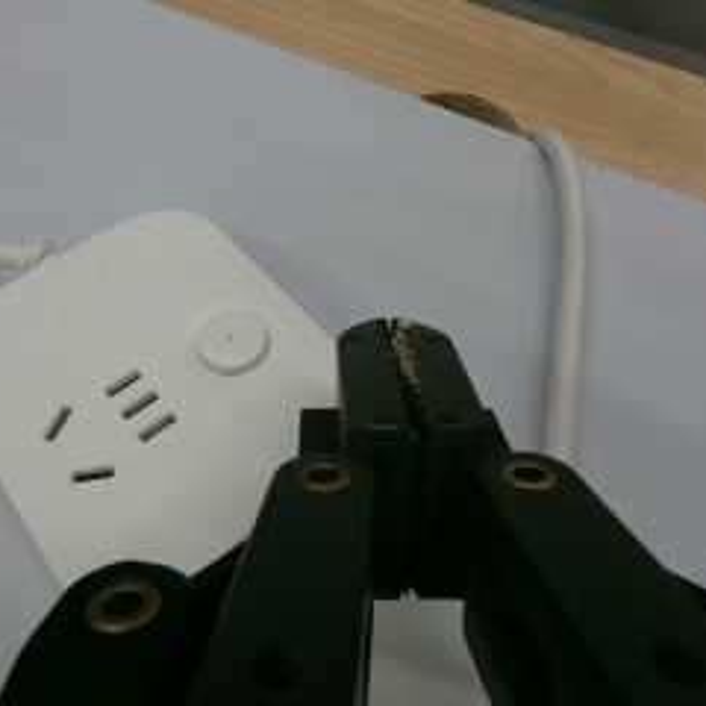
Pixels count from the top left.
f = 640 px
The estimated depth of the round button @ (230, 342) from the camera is 13.0 centimeters.
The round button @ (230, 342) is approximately 1.4 centimeters in width.
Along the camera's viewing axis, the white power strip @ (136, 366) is 12.9 centimeters out.
